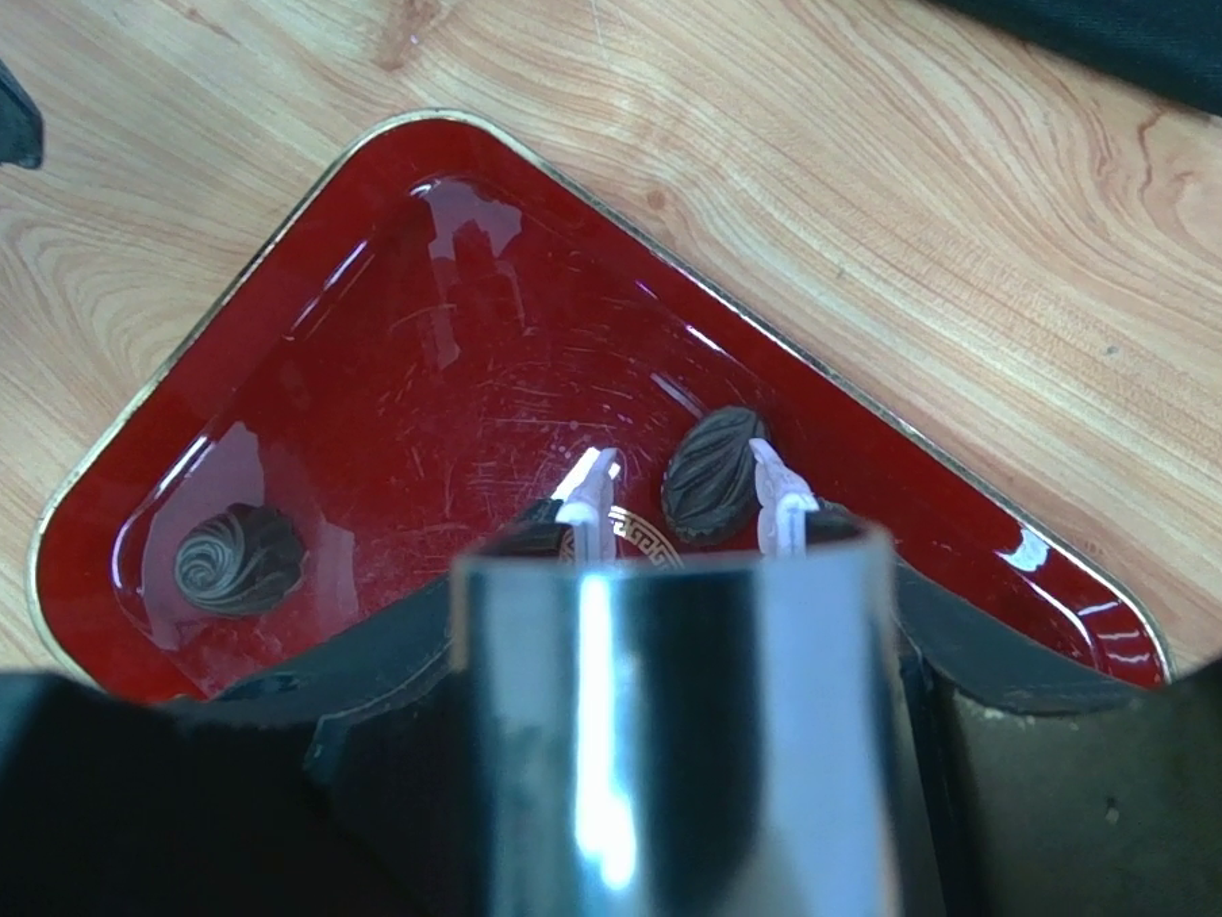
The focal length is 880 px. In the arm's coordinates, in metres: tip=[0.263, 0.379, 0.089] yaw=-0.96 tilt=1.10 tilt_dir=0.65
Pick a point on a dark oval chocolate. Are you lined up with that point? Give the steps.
Dark oval chocolate: at (710, 506)
Going straight down, the gripper lands at: (705, 552)
Error right in the image: about 0.002 m
Error up in the image: about 0.010 m
Image right, in the arm's axes = (cos(yaw), sin(yaw)) = (cos(-0.96), sin(-0.96)) = (0.574, -0.819)
Image up, in the arm's axes = (-sin(yaw), cos(yaw)) = (0.819, 0.574)
Move = error right * image right + error up * image up = 0.002 * (0.574, -0.819) + 0.010 * (0.819, 0.574) = (0.009, 0.004) m
Goal = tip + move = (0.263, 0.379) + (0.009, 0.004) = (0.272, 0.383) m
Length of the move = sqrt(0.009^2 + 0.004^2) = 0.010 m
Lined up (within 0.02 m)? 0.010 < 0.02, so yes
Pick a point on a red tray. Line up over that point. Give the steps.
Red tray: at (457, 333)
Going straight down, the gripper lands at: (705, 552)
Error right in the image: about -0.065 m
Error up in the image: about 0.059 m
Image right, in the arm's axes = (cos(yaw), sin(yaw)) = (cos(-0.96), sin(-0.96)) = (0.574, -0.819)
Image up, in the arm's axes = (-sin(yaw), cos(yaw)) = (0.819, 0.574)
Move = error right * image right + error up * image up = -0.065 * (0.574, -0.819) + 0.059 * (0.819, 0.574) = (0.011, 0.087) m
Goal = tip + move = (0.263, 0.379) + (0.011, 0.087) = (0.274, 0.466) m
Length of the move = sqrt(0.011^2 + 0.087^2) = 0.088 m
Lined up before moving (within 0.02 m)? 0.088 >= 0.02, so no
